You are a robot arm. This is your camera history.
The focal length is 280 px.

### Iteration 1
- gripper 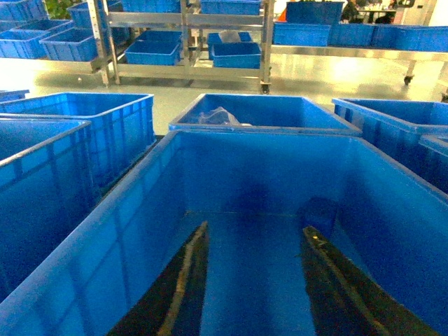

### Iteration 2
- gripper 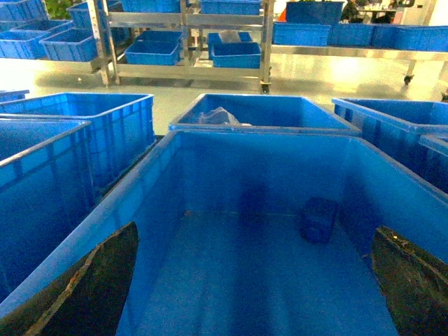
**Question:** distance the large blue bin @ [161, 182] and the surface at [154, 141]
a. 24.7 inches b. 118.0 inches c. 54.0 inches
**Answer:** a.

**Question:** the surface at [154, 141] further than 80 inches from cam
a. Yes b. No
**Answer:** b.

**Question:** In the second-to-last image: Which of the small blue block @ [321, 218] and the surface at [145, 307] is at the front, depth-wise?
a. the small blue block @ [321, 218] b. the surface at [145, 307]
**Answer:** b.

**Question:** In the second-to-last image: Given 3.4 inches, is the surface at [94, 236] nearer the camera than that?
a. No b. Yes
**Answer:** a.

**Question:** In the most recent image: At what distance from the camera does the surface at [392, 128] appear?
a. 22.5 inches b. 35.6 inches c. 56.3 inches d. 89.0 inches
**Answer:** a.

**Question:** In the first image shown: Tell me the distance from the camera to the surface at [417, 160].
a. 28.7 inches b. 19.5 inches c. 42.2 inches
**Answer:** b.

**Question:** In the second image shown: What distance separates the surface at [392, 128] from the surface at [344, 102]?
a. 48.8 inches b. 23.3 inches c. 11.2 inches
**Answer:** c.

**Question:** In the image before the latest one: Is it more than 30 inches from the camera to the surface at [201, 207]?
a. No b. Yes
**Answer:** a.

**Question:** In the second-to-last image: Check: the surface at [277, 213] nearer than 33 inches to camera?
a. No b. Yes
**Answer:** b.

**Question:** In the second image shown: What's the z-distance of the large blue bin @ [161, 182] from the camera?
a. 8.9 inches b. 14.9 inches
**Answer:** b.

